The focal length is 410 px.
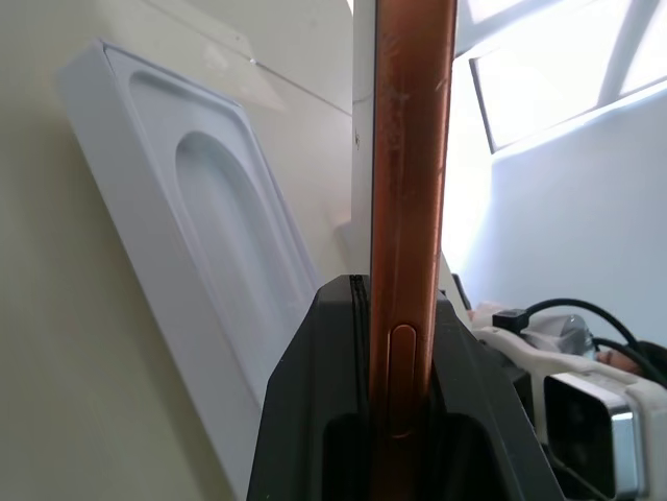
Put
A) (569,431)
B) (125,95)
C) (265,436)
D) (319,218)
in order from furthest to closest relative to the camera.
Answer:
1. (319,218)
2. (569,431)
3. (125,95)
4. (265,436)

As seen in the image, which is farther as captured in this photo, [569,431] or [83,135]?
[569,431]

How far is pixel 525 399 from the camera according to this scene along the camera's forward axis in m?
0.199

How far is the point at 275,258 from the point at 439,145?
181 mm

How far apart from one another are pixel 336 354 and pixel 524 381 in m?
0.167

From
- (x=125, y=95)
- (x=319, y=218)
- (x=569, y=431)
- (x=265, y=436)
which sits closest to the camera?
(x=265, y=436)

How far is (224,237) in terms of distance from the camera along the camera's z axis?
20.0 centimetres

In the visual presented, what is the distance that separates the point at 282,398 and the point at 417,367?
2.0 centimetres

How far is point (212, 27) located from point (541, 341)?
29.3 centimetres

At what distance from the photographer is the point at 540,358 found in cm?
19.8

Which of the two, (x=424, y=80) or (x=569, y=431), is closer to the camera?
(x=424, y=80)

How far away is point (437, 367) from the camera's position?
0.064 m

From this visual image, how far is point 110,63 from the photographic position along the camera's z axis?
0.417ft

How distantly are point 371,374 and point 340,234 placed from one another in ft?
0.964

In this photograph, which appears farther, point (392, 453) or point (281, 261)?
point (281, 261)

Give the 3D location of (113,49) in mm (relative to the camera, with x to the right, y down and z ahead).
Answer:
(-72, -65, 129)

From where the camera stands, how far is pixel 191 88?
0.174 m

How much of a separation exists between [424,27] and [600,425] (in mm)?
170

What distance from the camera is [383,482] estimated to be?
0.064 meters

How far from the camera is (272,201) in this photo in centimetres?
23.2

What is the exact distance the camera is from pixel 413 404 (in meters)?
0.061

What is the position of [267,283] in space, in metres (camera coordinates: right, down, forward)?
(-0.037, 0.016, 0.220)

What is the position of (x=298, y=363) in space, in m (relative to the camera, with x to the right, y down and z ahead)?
(-0.006, 0.018, 0.066)
